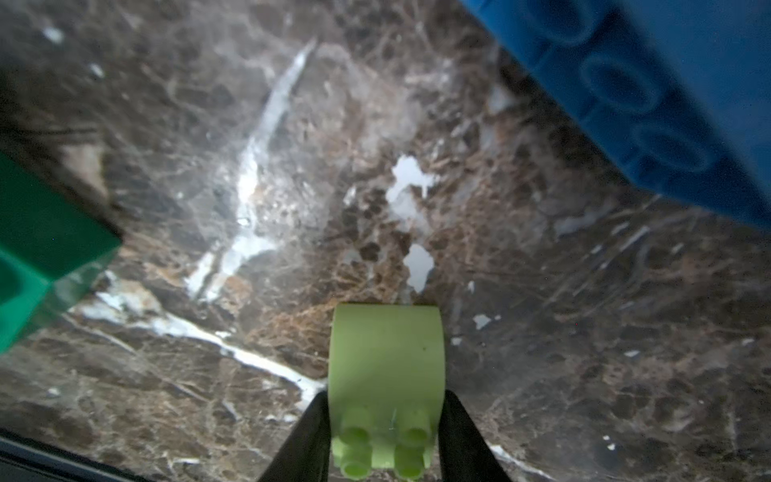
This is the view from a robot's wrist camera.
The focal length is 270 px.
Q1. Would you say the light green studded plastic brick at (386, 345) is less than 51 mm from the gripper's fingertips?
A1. yes

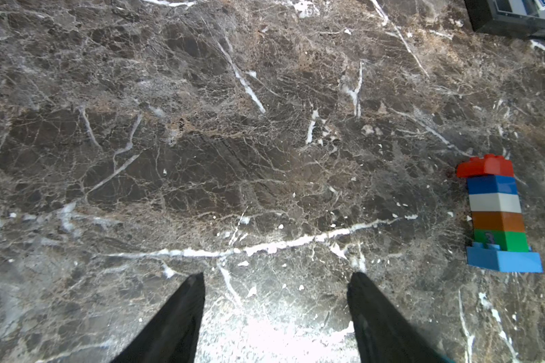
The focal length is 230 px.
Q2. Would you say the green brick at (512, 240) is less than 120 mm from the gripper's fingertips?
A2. no

